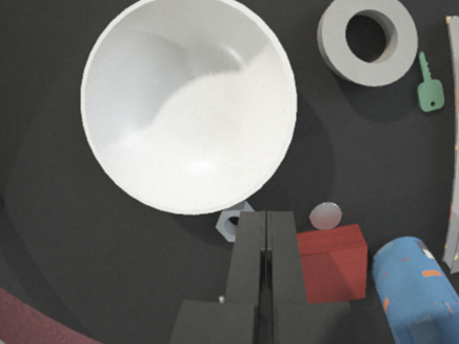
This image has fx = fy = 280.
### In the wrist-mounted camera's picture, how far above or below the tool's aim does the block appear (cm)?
5.0 centimetres down

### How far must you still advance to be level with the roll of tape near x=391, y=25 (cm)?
4.2 centimetres

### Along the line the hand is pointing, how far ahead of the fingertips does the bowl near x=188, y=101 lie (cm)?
5.9 centimetres

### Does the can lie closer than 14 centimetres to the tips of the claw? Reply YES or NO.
YES

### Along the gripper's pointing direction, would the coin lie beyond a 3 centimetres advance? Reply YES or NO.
YES

